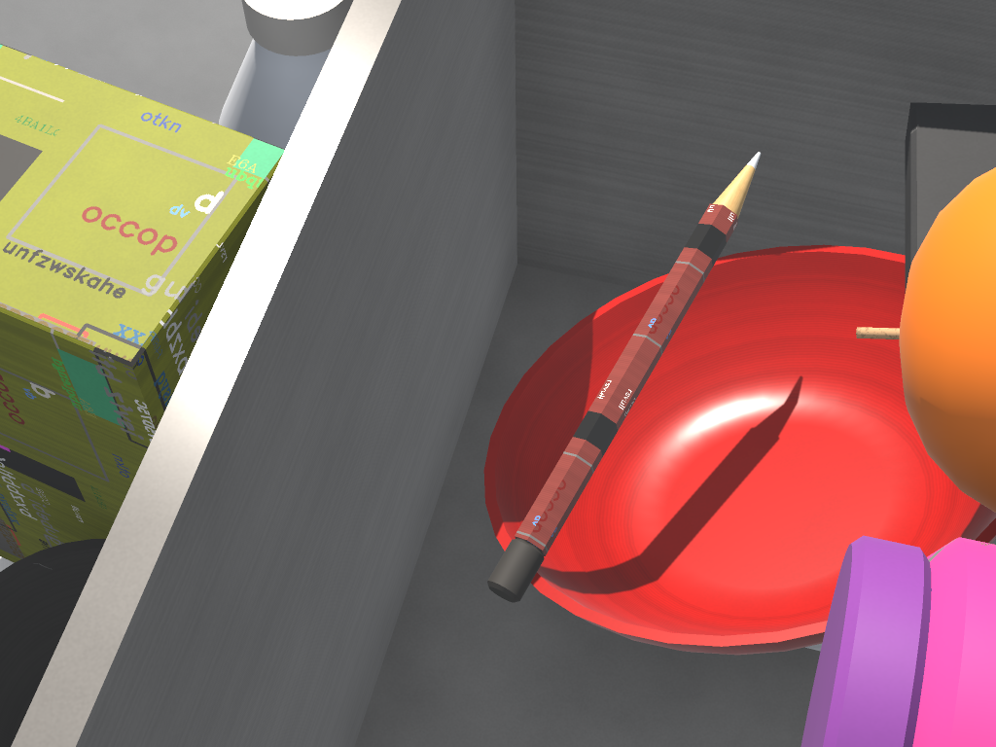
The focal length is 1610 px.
From where the picture was taken, the pencil seen at (619,392) is about 15.8 inches away.
The camera is separated from the surface at (568,627) by 20.1 inches.
The z-distance from the camera to the bowl seen at (731,455) is 17.5 inches.
Relative to the camera, the surface at (11,510) sits at a depth of 19.1 inches.
The estimated distance from the surface at (187,330) to the pencil seen at (619,392) is 4.2 inches.
The surface at (187,330) lies at roughly 15.0 inches from the camera.
Depth-wise, the surface at (810,262) exceeds the surface at (952,586) by 6.4 inches.
Measured from the camera, the surface at (622,640) is 20.0 inches away.
